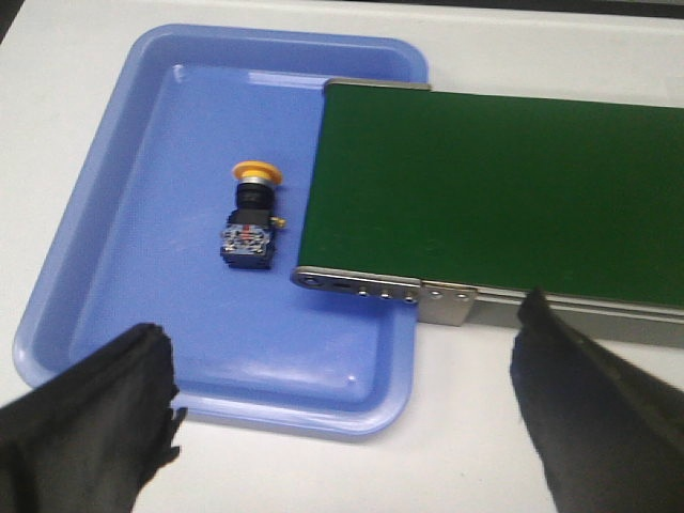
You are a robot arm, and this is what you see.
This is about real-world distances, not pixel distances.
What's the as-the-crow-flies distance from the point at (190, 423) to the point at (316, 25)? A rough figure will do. Straight-line distance, the point at (190, 423) to the point at (316, 25): 37 cm.
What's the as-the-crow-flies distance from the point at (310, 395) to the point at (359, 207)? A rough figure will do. Straight-line distance, the point at (310, 395) to the point at (359, 207): 13 cm.
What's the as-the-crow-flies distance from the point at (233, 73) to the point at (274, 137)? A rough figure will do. Straight-line distance, the point at (233, 73) to the point at (274, 137): 8 cm.
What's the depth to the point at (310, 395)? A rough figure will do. Relative to the camera, the point at (310, 395) sits at a depth of 35 cm.
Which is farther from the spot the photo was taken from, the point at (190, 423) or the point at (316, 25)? Ranking the point at (190, 423) and the point at (316, 25) by depth, the farther comes out as the point at (316, 25).
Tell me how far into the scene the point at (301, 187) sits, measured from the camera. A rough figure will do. The depth of the point at (301, 187) is 43 cm.
